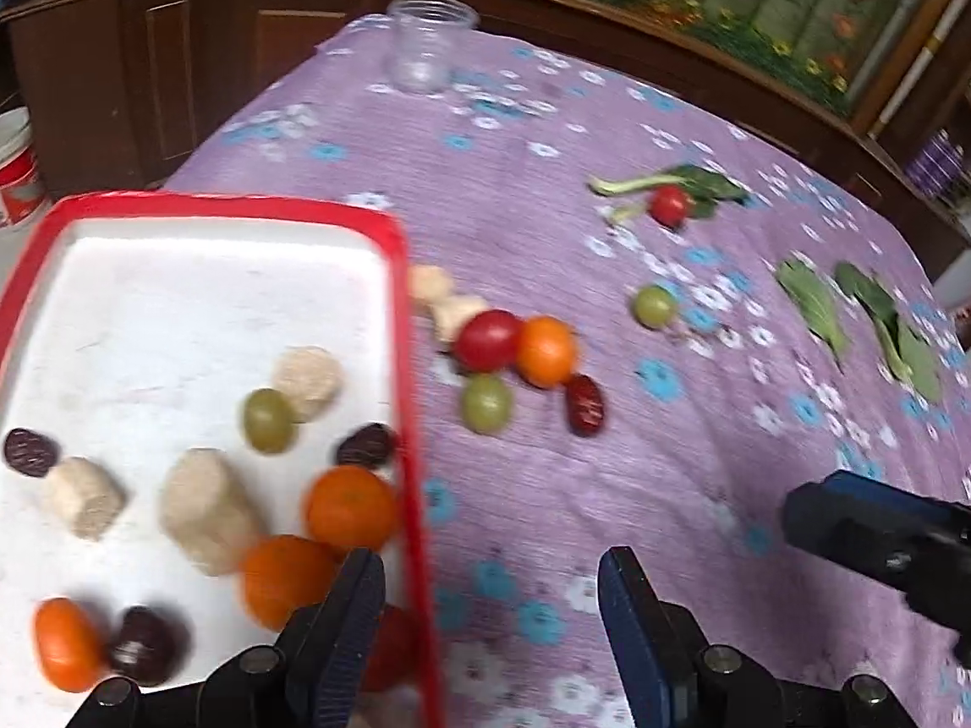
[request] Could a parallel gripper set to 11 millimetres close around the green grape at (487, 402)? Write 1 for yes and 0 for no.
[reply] 0
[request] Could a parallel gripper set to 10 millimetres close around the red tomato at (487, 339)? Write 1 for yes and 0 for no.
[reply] 0
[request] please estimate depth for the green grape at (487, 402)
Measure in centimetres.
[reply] 23.3 centimetres
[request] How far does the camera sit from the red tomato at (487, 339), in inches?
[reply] 9.1 inches
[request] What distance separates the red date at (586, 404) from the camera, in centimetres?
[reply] 25.1 centimetres
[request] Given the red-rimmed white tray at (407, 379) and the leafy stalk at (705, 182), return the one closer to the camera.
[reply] the red-rimmed white tray
